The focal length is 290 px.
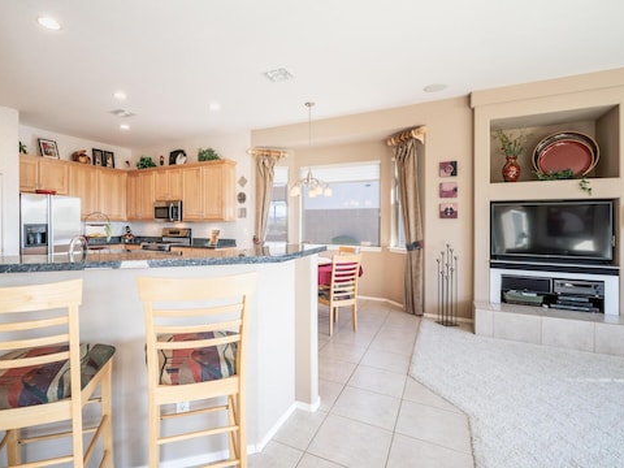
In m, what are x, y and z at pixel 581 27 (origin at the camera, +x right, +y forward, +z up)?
(2.25, 2.46, 1.72)

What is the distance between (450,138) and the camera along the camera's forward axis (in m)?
3.88

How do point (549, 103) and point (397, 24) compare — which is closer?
point (397, 24)

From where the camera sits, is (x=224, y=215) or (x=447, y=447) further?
(x=224, y=215)

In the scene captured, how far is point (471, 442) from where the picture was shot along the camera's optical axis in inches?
67.9

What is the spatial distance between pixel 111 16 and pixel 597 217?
200 inches

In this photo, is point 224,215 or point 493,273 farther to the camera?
point 224,215

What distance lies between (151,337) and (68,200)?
191 inches

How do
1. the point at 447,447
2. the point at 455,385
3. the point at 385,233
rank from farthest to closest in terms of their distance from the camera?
the point at 385,233 → the point at 455,385 → the point at 447,447

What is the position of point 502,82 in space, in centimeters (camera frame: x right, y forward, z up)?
(223, 343, 177)

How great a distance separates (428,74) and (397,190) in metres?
1.74

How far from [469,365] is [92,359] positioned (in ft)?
9.30

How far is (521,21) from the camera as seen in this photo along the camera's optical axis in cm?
237

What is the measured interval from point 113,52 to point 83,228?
12.2 feet

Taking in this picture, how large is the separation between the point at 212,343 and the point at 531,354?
3.15 meters

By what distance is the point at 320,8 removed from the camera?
218 cm

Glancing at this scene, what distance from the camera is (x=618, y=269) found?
3.18 m

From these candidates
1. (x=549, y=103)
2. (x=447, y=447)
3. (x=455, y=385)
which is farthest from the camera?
(x=549, y=103)

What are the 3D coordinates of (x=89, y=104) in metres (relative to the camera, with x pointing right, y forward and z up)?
(-2.99, 3.84, 1.73)

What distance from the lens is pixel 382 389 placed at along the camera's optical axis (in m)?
2.30

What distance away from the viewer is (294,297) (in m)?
1.99

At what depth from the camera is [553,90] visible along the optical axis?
3.35 meters

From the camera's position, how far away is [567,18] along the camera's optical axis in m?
2.35
